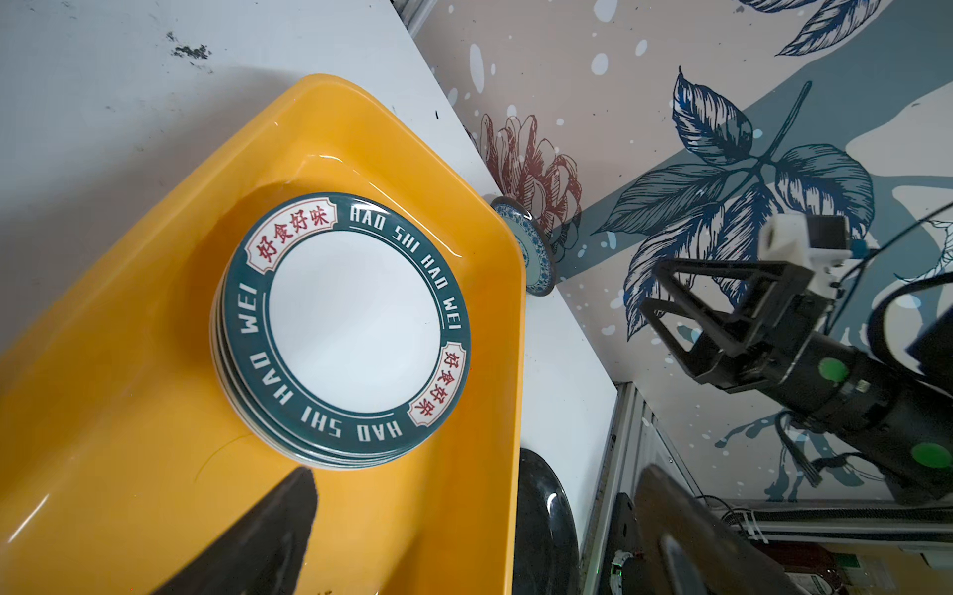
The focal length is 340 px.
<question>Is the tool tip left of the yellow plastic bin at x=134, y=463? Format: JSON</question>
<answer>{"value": false}</answer>
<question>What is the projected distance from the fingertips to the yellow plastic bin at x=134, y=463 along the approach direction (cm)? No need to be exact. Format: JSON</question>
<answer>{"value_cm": 5}</answer>
